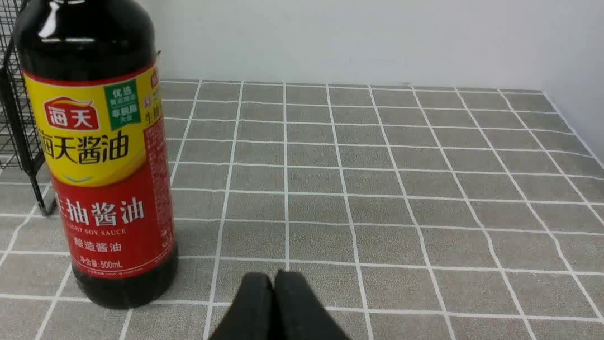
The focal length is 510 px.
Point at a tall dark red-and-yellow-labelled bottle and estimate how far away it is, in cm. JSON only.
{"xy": [83, 27], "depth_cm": 21.3}
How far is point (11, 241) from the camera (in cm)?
36.7
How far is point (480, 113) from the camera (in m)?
0.553
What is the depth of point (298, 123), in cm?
52.5
